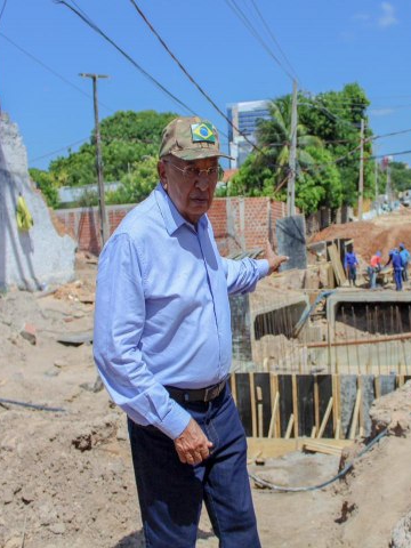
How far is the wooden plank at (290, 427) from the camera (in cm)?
823.8
